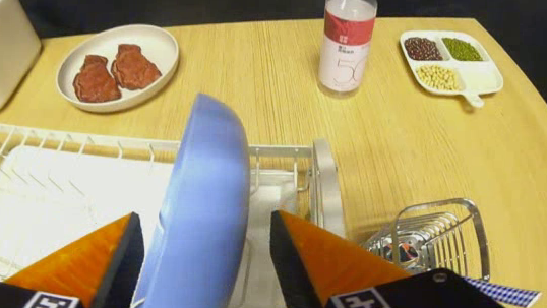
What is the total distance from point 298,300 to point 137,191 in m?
0.256

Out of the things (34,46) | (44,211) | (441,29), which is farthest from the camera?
(441,29)

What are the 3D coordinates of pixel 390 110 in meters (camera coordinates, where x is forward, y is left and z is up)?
(0.400, -0.149, 0.055)

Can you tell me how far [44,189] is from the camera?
30.2 centimetres

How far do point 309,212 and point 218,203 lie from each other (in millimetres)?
209

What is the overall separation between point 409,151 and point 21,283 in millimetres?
369

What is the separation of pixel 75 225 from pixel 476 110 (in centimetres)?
50.3

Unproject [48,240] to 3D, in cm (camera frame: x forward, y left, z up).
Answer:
(27.3, 21.6, -11.6)

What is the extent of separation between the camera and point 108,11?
0.569 metres

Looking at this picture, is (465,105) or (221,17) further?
(221,17)

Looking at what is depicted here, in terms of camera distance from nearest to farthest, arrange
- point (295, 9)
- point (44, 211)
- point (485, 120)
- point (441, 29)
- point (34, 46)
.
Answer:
1. point (44, 211)
2. point (485, 120)
3. point (34, 46)
4. point (441, 29)
5. point (295, 9)

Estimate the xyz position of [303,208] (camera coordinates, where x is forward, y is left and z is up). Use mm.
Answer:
(312, -29, -60)

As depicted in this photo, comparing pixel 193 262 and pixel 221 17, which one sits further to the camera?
pixel 221 17

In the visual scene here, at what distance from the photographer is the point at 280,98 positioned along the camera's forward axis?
0.416m

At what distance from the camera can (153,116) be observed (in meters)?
0.393

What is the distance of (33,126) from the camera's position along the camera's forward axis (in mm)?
372

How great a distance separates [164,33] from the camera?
46.2 centimetres

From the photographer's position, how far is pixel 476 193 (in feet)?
1.059

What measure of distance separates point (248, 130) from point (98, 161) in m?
0.175

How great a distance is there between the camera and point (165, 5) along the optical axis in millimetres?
566

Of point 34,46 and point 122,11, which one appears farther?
point 122,11

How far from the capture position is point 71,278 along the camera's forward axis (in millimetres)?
86

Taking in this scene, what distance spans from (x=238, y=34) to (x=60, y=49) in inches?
13.09
